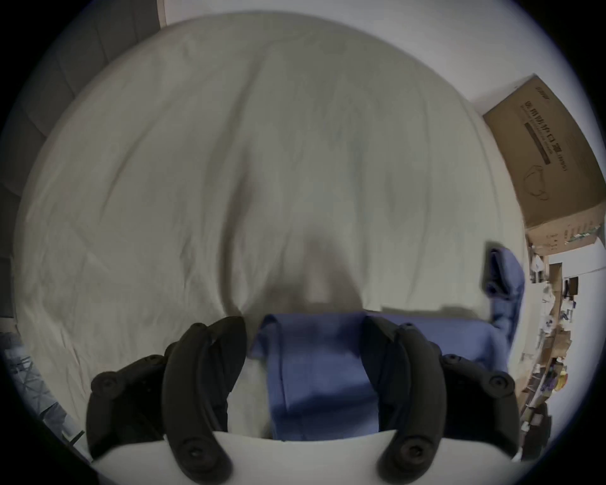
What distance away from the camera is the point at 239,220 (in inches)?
4.31

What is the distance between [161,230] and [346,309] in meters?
0.137

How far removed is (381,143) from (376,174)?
0.043 m

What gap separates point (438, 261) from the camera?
0.133m

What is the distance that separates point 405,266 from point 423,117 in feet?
0.765

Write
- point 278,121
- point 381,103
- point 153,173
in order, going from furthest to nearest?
point 381,103 → point 278,121 → point 153,173

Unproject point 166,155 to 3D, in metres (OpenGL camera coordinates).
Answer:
(-0.112, 0.072, -0.108)

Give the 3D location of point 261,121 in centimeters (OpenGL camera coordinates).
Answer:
(-3.6, 10.5, -12.8)

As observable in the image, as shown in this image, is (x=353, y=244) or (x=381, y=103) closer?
(x=353, y=244)

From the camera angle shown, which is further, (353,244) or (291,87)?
(291,87)

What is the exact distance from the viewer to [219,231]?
0.106m

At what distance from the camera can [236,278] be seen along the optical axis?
104 millimetres

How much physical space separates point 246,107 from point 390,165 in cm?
14.3

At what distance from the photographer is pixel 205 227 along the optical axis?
0.104 metres

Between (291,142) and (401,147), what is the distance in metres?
0.115

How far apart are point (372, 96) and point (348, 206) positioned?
6.82 inches

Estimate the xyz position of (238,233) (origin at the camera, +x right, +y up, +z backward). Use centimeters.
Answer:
(-4.0, 0.6, -10.8)

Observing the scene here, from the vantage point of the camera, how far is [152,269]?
0.304ft

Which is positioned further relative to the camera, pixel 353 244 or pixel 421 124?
pixel 421 124

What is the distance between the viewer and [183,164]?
0.359ft

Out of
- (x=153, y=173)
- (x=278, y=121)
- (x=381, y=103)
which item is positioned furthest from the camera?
(x=381, y=103)

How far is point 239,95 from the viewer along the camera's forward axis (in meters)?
0.131

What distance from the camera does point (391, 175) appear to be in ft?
0.461
